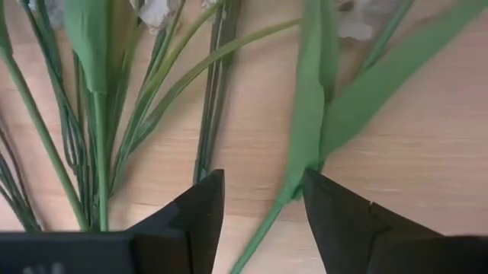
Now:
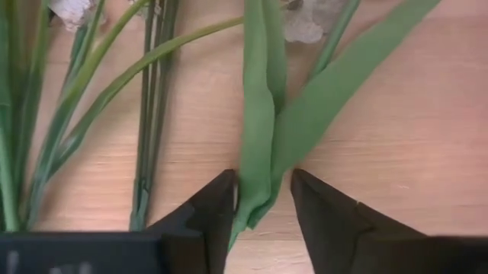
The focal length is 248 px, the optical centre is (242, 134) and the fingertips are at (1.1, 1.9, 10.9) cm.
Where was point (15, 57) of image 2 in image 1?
[110, 55]
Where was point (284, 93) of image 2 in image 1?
[333, 86]
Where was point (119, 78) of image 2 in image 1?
[190, 73]
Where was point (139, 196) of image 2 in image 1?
[199, 174]
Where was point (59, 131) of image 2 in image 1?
[141, 114]
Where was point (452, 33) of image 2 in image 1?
out of view
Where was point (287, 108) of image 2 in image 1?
[336, 99]
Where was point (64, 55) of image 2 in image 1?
[147, 54]
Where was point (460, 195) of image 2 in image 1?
out of view
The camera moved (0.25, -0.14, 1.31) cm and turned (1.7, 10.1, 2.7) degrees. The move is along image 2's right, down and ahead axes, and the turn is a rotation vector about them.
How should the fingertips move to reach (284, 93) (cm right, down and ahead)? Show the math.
Match in image 1: (333, 86)
Lens distortion: small
Without the rotation = (333, 86) rotated by (-1.7, -10.1, -2.7) degrees = (284, 93)
Parallax in x = 284 - 284 = 0 px, too small to triangulate
Estimated depth ≈ 9.1 cm
Right of the camera = (x - centre x) · depth / focal length = (284 - 242) · 9.1 / 248 = 1.5 cm
Down from the camera = (y - centre y) · depth / focal length = (93 - 134) · 9.1 / 248 = -1.5 cm
Offset = (right, down, depth) - fingertips = (1.5, -1.5, 9.1) - (1.1, 1.9, 10.9) = (0.4, -3.4, -1.8) cm
If I closed now, would that point be between the fingertips? no
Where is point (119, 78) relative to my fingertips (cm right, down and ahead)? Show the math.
Match in image 1: (190, 73)
Lens distortion: small
Without the rotation = (190, 73) rotated by (-1.7, -10.1, -2.7) degrees = (140, 81)
Parallax in x = 140 - 119 = 21 px
Pixels from centre = 140 - 242 = -102 px
Depth = (focal length · move right - pixels from centre · move ahead) / parallax = (248 · 0.25 - (-102) · 1.31) / 21 = (62 - (-133.62)) / 21 = 195.62 / 21 = 9.3 cm
Right of the camera = (x - centre x) · depth / focal length = (119 - 242) · 9.3 / 248 = -4.6 cm
Down from the camera = (y - centre y) · depth / focal length = (78 - 134) · 9.3 / 248 = -2.1 cm
Offset = (right, down, depth) - fingertips = (-4.6, -2.1, 9.3) - (1.1, 1.9, 10.9) = (-5.7, -4.0, -1.6) cm
If I closed now, would that point be between the fingertips? no
